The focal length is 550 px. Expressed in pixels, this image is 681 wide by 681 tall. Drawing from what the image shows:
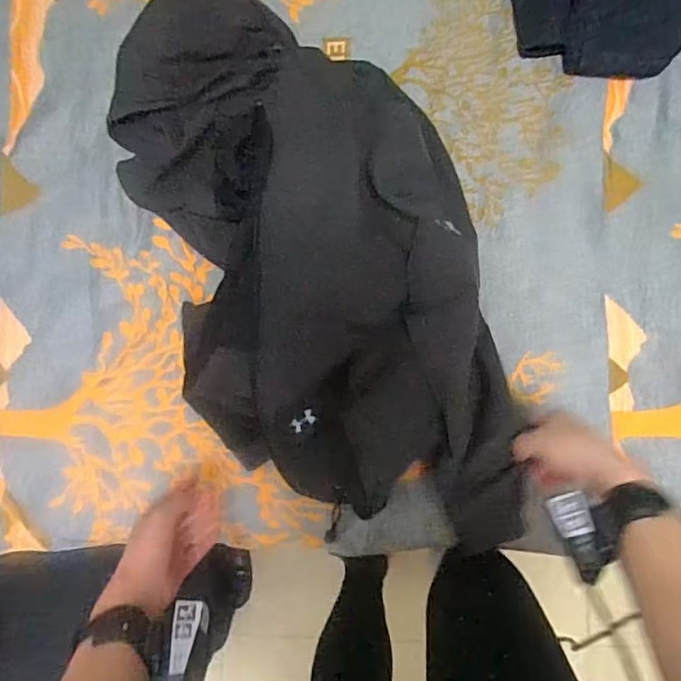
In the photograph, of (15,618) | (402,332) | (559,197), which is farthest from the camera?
(15,618)

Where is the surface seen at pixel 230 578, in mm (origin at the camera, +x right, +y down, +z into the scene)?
(-245, 531, 1235)

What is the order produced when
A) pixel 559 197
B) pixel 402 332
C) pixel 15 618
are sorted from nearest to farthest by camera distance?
pixel 402 332
pixel 559 197
pixel 15 618

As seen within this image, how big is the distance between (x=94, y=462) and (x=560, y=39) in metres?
0.850

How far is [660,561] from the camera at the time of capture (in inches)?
15.90

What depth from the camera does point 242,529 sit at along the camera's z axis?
0.756m

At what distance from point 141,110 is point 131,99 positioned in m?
0.019

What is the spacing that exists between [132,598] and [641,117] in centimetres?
83.2

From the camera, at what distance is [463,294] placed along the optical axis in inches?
25.43

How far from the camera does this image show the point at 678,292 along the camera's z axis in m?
0.732

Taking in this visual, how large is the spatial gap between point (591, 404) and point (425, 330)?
0.258m

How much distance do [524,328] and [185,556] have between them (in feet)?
1.652

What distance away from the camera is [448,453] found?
647 mm

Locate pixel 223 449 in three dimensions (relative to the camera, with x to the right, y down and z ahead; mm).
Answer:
(-155, 145, 732)

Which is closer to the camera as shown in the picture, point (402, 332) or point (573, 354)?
point (402, 332)

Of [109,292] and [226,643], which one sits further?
[226,643]

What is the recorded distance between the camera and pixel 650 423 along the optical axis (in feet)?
2.357

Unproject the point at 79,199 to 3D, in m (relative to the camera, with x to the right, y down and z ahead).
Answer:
(-0.351, -0.190, 0.741)

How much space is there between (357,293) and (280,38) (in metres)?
0.329

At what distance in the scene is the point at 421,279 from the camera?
0.655 m

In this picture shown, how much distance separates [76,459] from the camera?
2.425 feet

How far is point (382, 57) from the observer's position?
2.417 ft
